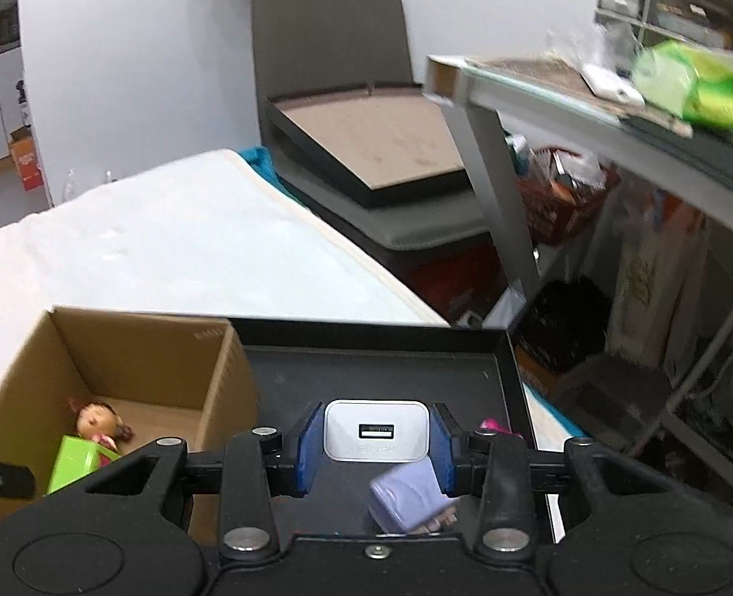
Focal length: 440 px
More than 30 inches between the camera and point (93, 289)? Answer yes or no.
No.
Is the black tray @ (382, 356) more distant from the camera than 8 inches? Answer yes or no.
Yes.
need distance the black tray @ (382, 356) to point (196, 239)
About 11.3 inches.
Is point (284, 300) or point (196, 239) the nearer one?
Point (284, 300).
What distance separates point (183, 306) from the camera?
About 16.4 inches.
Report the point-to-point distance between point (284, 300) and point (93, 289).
About 9.1 inches.
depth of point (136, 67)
About 47.9 inches.
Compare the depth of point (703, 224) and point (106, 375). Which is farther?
Point (703, 224).
